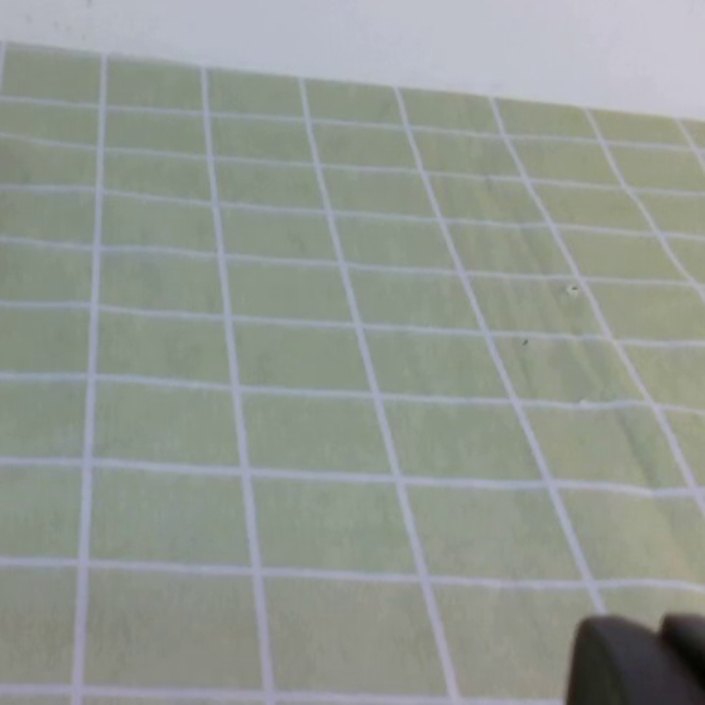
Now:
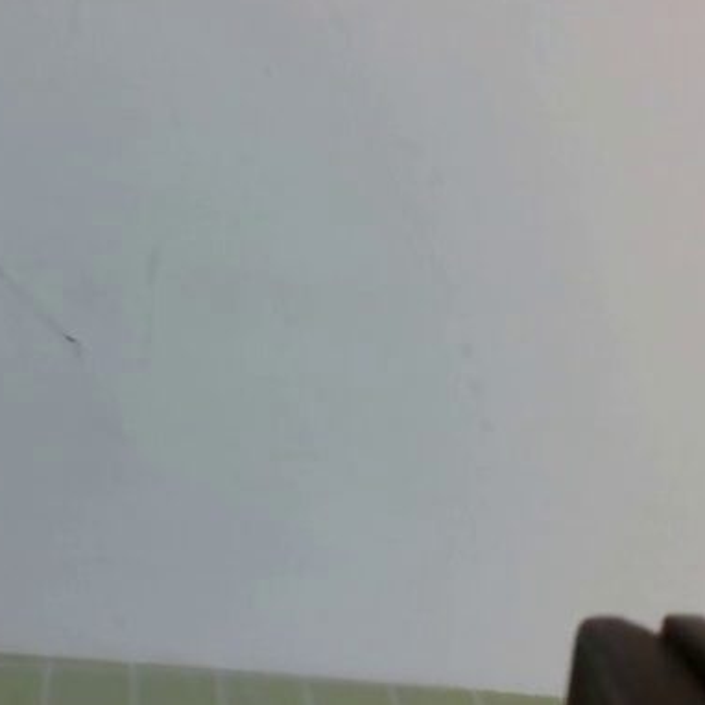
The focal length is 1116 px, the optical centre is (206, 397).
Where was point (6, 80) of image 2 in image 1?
out of view
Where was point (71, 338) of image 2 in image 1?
out of view
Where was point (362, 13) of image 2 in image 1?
out of view
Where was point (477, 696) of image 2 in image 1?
[489, 101]
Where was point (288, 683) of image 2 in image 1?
[278, 80]
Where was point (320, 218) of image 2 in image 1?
out of view
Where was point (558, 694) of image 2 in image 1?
[579, 103]
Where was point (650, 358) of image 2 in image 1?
out of view
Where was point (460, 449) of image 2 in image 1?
out of view
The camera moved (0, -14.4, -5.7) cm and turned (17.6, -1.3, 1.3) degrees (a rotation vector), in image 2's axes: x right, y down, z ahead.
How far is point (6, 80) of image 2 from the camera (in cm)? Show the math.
Match in image 1: out of view, so can't triangulate
Depth by eye: about 49.2 cm
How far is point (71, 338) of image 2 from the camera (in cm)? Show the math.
Match in image 1: out of view, so can't triangulate
Depth by eye: about 54.8 cm
